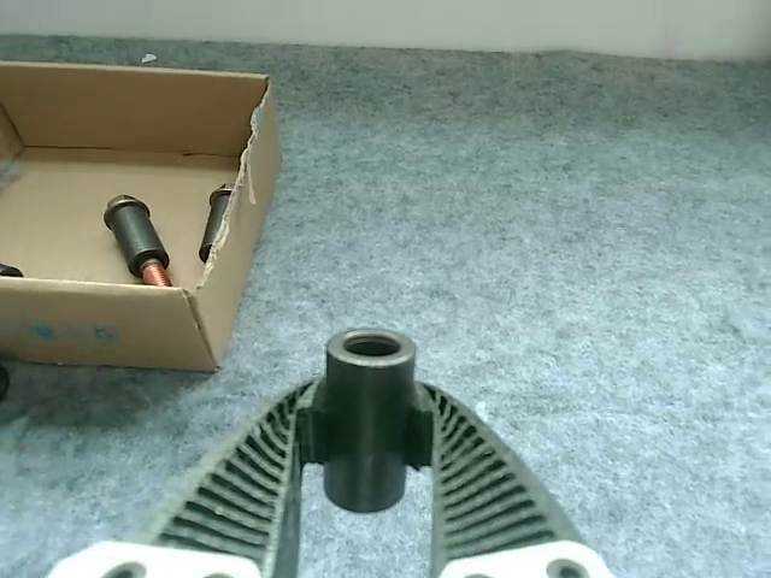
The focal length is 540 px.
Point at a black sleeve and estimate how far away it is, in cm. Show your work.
Location: (368, 463)
Edge pixels: (365, 329), (365, 512)
Size in the image = 512 - 329 = 183 px
Physical size ~ 3.8 cm
Depth = focal length * physical size / size in the image = 540 * 3.8 / 183 = 11.2 cm
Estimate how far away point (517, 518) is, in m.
0.08
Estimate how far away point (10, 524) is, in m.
0.19
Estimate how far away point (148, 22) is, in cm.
40.6
